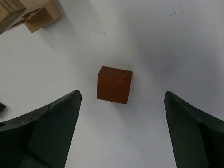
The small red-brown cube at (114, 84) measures 30 mm across.
